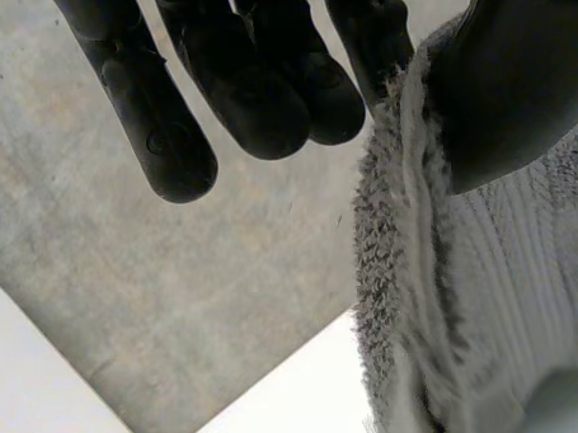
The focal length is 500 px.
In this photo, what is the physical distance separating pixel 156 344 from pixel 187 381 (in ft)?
0.197

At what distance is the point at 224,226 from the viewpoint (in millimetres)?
619

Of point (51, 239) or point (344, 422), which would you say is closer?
point (344, 422)

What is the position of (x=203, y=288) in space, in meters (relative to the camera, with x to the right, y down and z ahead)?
(-0.102, 0.088, 0.624)

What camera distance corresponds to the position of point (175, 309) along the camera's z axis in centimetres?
62.2

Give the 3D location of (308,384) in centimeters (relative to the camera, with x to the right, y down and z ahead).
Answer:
(2.2, 18.4, 55.7)

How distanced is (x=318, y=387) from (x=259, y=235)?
7.65 inches

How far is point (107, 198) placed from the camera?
0.600 m

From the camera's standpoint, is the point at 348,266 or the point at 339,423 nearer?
the point at 339,423

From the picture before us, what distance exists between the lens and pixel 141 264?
2.010 ft

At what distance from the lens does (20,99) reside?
578 mm

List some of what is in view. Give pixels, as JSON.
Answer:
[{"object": "towel", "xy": [494, 306]}]

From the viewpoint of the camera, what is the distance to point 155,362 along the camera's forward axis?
0.626 metres

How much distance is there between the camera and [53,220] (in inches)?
23.46

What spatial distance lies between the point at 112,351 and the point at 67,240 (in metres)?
0.142

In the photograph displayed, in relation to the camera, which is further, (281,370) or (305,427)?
(281,370)

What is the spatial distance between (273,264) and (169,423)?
0.762ft

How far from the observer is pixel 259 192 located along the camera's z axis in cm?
62.0
